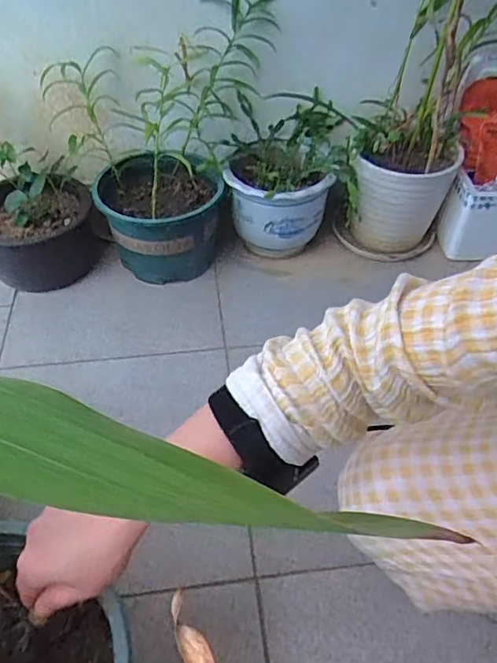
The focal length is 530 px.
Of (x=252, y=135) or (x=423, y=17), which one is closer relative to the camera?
(x=423, y=17)

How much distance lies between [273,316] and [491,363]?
75.7 centimetres

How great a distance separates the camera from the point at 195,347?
3.115ft

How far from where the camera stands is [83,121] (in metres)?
1.028

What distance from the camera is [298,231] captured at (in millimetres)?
1045

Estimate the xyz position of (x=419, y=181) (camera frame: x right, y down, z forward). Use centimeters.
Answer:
(31.0, -27.1, 95.9)

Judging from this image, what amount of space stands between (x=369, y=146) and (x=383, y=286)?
28.2cm

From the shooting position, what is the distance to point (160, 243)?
3.245 feet

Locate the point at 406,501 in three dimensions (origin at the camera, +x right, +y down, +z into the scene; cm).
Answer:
(12.1, 12.9, 40.4)

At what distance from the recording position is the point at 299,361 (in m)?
0.366

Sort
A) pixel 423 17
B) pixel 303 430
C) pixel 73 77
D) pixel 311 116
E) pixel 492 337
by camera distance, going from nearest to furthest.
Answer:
1. pixel 492 337
2. pixel 303 430
3. pixel 423 17
4. pixel 73 77
5. pixel 311 116

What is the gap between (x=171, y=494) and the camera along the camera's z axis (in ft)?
0.613

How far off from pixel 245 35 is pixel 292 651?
37.32 inches

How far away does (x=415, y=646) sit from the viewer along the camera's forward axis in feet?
2.045

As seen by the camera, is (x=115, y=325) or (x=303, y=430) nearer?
(x=303, y=430)

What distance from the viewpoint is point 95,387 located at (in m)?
0.897

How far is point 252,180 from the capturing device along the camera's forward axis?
3.513ft

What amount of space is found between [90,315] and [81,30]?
1.737 feet

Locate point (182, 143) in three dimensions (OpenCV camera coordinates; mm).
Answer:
(-128, -366, 1032)

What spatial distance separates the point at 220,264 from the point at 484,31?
59.2 centimetres

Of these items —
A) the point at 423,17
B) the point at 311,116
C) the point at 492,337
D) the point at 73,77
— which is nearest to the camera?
the point at 492,337

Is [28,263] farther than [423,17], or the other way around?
[28,263]

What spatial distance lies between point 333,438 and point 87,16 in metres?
0.925
